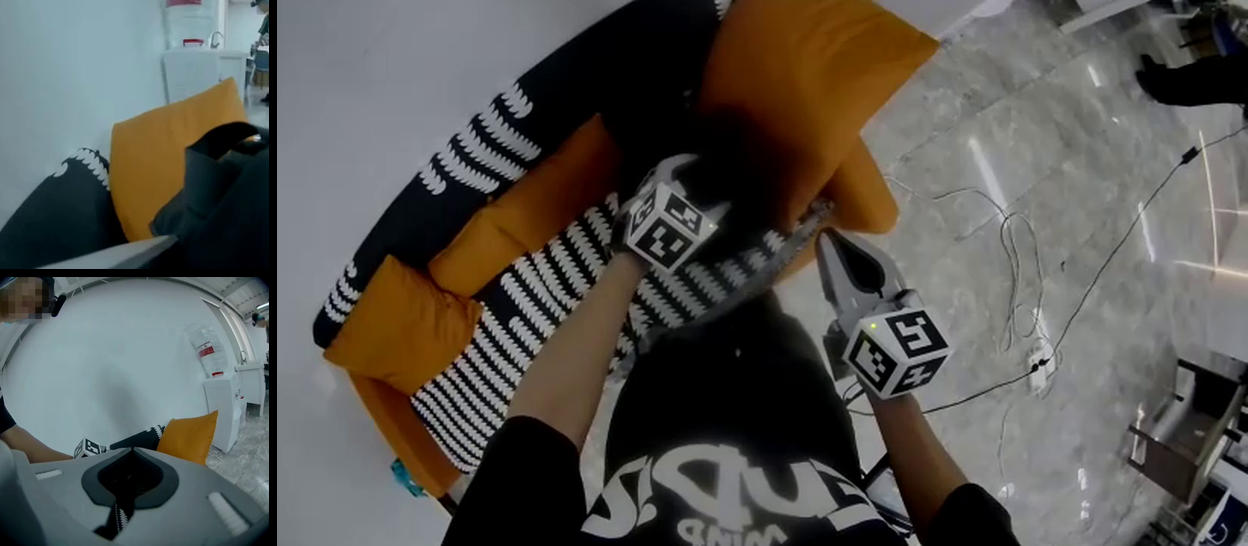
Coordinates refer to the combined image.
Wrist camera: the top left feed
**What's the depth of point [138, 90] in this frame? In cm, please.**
77.2cm.

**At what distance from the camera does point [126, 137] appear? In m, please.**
0.511m.

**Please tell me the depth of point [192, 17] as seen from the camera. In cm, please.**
79.4cm.

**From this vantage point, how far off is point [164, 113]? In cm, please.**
49.3cm.

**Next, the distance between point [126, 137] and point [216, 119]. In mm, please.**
254mm.

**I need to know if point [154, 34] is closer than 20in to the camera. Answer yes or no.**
No.

